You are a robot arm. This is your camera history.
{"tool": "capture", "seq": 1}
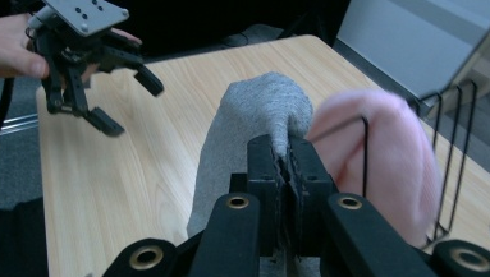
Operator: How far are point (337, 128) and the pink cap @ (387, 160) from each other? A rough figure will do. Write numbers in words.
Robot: fifty-three millimetres
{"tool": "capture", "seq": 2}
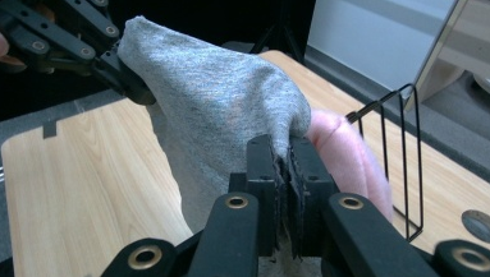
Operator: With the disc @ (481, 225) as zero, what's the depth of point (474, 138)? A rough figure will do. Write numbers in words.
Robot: nine hundred forty-seven millimetres
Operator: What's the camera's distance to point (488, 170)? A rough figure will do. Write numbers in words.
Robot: one thousand one hundred seventy millimetres
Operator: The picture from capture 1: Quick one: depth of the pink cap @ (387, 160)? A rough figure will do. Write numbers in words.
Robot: two hundred seventeen millimetres
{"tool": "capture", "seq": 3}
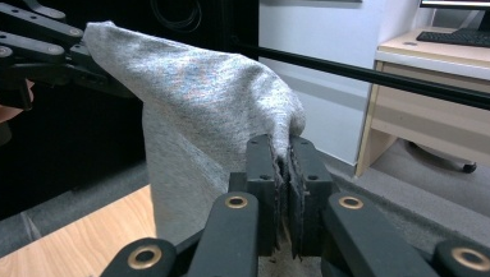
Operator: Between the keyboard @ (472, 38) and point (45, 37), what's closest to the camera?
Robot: point (45, 37)
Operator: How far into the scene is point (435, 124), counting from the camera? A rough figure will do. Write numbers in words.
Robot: one thousand one hundred seventy-seven millimetres
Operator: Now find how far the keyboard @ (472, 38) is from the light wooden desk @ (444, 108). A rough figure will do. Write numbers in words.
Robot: three hundred sixty millimetres
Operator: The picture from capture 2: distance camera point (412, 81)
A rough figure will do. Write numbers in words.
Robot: one thousand three hundred sixty-four millimetres
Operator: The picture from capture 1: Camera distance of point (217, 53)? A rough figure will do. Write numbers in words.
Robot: five hundred ninety-six millimetres
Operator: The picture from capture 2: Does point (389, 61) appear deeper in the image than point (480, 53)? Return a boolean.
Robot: true
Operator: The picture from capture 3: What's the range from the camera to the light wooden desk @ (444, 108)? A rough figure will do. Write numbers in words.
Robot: one thousand one hundred twenty-eight millimetres
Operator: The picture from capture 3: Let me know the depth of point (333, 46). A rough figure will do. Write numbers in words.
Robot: one thousand three hundred seventy millimetres
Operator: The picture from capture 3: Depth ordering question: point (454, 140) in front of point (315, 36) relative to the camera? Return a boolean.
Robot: true
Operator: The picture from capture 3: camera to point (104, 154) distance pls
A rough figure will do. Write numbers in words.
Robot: one thousand five hundred seventy-eight millimetres
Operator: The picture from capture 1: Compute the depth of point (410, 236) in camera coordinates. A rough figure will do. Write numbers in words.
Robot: two hundred nineteen millimetres
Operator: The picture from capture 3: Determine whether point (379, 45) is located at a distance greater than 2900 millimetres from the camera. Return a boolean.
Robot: false
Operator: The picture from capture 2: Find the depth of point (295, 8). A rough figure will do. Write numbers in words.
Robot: one thousand five hundred twenty millimetres
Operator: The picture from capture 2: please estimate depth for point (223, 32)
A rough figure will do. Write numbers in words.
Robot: one thousand six hundred seventy-one millimetres
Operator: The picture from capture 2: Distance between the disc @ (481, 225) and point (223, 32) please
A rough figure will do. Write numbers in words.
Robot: one thousand five hundred seventy-six millimetres
